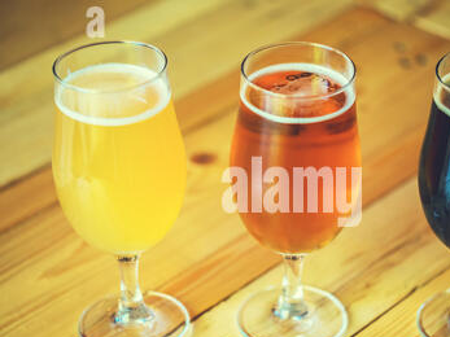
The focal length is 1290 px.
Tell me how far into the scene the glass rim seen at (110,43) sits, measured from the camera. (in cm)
71.5 cm
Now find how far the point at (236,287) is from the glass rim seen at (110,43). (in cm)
17.0 cm
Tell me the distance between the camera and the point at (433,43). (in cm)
100.0 cm
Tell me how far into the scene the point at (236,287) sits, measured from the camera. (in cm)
78.6 cm
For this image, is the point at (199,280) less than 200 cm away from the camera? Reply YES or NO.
YES
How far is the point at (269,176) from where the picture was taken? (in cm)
69.4 cm
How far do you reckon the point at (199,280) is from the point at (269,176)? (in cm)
12.2 cm
